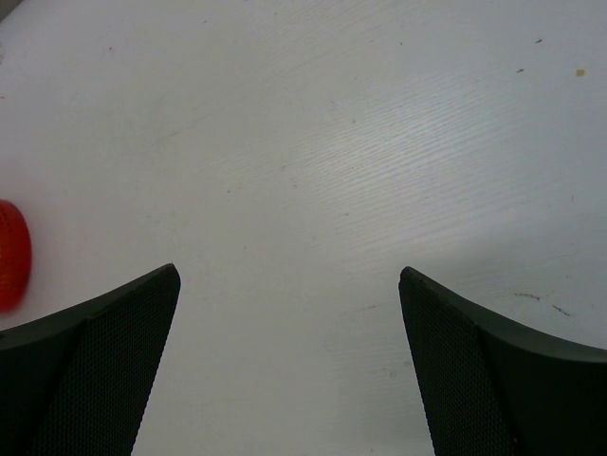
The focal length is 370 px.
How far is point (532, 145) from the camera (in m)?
0.258
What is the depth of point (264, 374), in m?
0.353
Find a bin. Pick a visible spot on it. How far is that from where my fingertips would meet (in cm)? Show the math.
Where the fingertips would meet: at (288, 275), depth ≈ 14.9 cm
Bin: at (11, 255), depth ≈ 50.4 cm
Forward = object depth - fingertip depth = 50.4 - 14.9 = 35.5 cm
Right of the fingertips ≈ -39.5 cm
Down from the fingertips ≈ 1.3 cm
Distance = sqrt(forward^2 + right^2 + down^2) = sqrt(35.5^2 + (-39.5)^2 + 1.3^2) = 53.1 cm
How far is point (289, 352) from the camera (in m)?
0.341
